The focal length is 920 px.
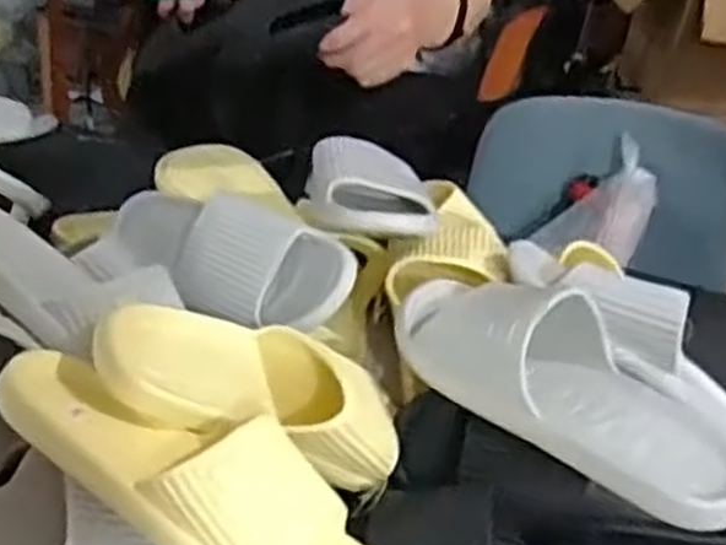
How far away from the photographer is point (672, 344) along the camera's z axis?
708 millimetres

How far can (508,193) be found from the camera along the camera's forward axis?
5.613ft

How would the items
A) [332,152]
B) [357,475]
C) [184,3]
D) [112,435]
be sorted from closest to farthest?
1. [112,435]
2. [357,475]
3. [332,152]
4. [184,3]

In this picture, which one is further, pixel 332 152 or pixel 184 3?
pixel 184 3

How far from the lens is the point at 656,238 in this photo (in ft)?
5.388

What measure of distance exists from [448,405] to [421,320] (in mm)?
69

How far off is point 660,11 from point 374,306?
5.457ft

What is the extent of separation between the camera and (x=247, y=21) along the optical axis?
103.3 cm

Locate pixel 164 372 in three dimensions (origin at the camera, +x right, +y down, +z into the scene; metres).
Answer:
(-0.127, 0.064, 0.572)

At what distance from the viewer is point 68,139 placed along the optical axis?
113.4 cm

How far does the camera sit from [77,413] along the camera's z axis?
551 mm

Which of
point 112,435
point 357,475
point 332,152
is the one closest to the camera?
point 112,435

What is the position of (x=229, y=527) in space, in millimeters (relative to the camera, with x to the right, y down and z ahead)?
(-74, 141, 488)

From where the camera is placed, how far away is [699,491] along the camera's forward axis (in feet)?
1.941

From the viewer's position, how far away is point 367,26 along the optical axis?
81.5cm

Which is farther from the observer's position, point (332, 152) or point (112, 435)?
point (332, 152)

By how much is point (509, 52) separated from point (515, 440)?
1.710m

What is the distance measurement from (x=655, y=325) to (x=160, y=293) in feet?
1.194

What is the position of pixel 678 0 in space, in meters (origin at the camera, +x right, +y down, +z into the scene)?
(0.663, -0.567, 2.170)

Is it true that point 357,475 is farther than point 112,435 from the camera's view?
Yes

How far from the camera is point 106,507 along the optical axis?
0.519m

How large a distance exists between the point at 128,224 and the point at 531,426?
41.4 centimetres

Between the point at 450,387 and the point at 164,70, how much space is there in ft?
1.792
